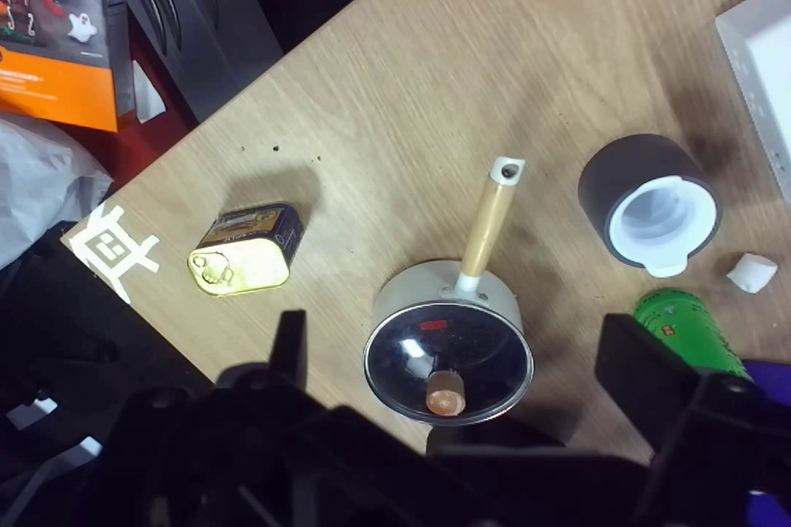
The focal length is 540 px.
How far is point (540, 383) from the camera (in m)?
0.654
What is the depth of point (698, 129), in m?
0.471
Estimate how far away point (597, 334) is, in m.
0.603
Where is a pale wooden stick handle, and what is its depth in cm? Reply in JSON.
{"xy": [498, 192], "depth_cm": 42.9}
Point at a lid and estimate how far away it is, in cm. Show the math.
Pixel: (446, 352)
Opposite edges: (364, 363), (532, 363)
Size in the image = 532 - 364 = 168 px
True size ~ 16.8 cm
Distance = focal length * true size / size in the image = 540 * 16.8 / 168 = 54.0 cm
